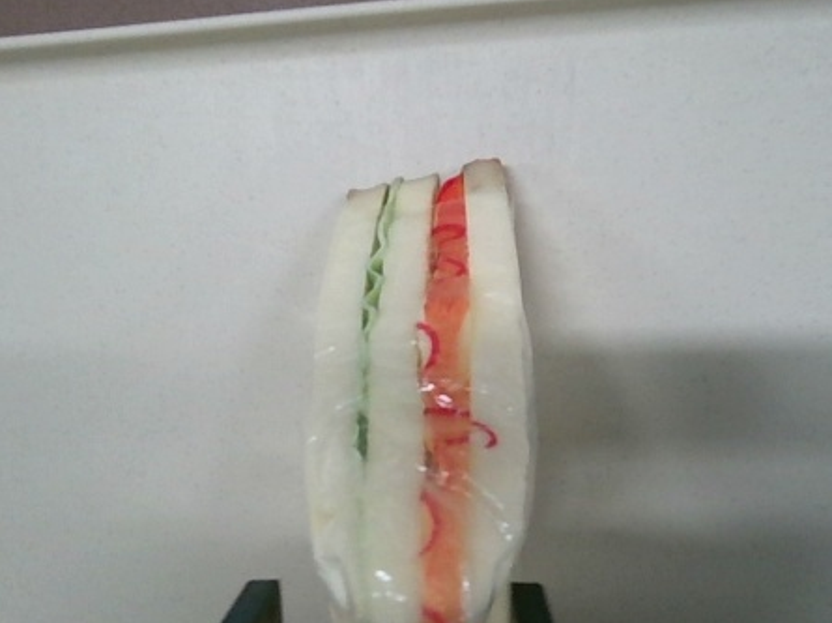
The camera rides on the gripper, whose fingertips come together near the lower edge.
Along the gripper's pointing direction, how far is the fingertip plane from the tray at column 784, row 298?
[1] 15.5 centimetres
[2] 5.1 centimetres
[3] 8.9 centimetres
[4] 2.9 centimetres
Answer:
2
Give me the range from the camera to the sandwich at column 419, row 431.
[1] 13.9 centimetres
[2] 23.9 centimetres
[3] 41.0 centimetres
[4] 8.1 centimetres
Answer:
1
Gripper-to-tray alignment offset, please.
[1] left: 10.6 centimetres / down: 6.8 centimetres
[2] right: 10.6 centimetres / down: 6.8 centimetres
[3] left: 10.6 centimetres / up: 6.8 centimetres
[4] right: 10.6 centimetres / up: 6.8 centimetres
Answer:
4
To get the tool pointing straight at the sandwich, which way do I go and by how much?
[1] right: 0.6 centimetres / down: 4.6 centimetres
[2] right: 0.6 centimetres / up: 4.6 centimetres
Answer:
2
